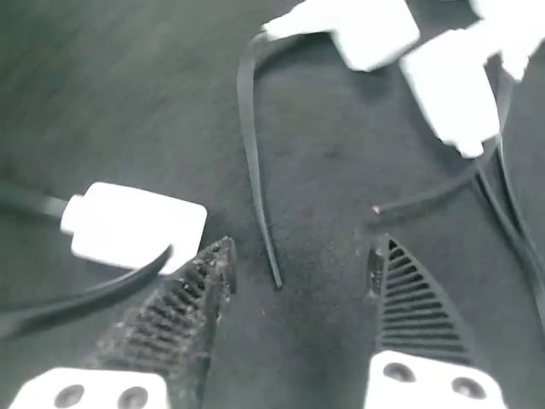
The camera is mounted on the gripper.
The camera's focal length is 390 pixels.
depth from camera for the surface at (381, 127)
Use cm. approx. 21.4 cm
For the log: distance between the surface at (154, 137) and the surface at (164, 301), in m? approx. 0.110 m
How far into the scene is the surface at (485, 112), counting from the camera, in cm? approx. 19.8 cm
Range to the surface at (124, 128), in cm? approx. 18.4 cm
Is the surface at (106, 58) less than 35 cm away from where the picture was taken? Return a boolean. true
